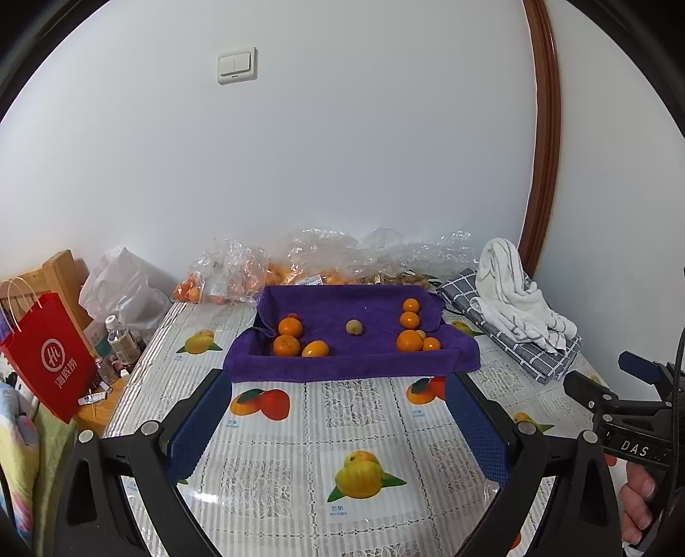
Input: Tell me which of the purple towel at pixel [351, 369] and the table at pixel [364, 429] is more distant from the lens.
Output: the purple towel
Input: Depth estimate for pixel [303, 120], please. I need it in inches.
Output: Roughly 18.5 in from the viewpoint.
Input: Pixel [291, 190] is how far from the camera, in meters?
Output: Maybe 0.552 m.
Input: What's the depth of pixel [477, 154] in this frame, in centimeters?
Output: Maybe 52.4 cm.
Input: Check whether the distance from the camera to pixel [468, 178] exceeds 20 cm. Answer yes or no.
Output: Yes.
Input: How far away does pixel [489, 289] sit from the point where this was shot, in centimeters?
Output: Close to 51.2 cm.
